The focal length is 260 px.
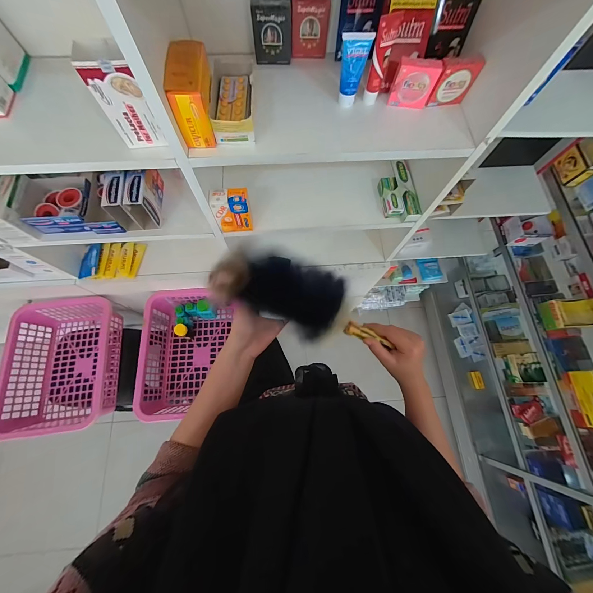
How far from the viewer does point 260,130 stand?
0.45m

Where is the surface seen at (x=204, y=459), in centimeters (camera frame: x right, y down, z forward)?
(-9.3, 16.5, 26.1)

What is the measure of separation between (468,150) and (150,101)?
0.50 metres

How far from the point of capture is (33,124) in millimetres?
474

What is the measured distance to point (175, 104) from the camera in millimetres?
355

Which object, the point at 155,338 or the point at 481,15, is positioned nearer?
the point at 481,15

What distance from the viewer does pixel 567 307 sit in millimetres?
839

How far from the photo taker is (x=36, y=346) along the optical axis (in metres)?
0.91

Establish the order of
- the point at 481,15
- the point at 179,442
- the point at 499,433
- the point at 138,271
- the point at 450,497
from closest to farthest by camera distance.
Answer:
the point at 450,497 → the point at 179,442 → the point at 481,15 → the point at 138,271 → the point at 499,433

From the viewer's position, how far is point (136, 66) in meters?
0.29

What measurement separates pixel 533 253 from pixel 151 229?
5.130 ft

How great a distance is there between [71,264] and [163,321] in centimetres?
31.6

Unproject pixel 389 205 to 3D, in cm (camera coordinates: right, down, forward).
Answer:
(22.5, -22.0, 62.6)

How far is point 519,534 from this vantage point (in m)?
1.05

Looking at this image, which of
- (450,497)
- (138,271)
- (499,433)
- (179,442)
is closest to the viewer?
(450,497)

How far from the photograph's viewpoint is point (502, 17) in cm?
39.1

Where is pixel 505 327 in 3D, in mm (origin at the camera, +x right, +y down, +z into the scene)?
(1049, 156, 1293)

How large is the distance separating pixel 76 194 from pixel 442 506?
0.88 m

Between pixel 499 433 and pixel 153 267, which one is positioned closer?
pixel 153 267

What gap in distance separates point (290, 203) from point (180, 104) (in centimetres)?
38.7

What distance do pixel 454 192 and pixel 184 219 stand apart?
67.2 centimetres

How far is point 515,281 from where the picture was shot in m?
0.96

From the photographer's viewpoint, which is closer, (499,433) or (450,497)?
(450,497)
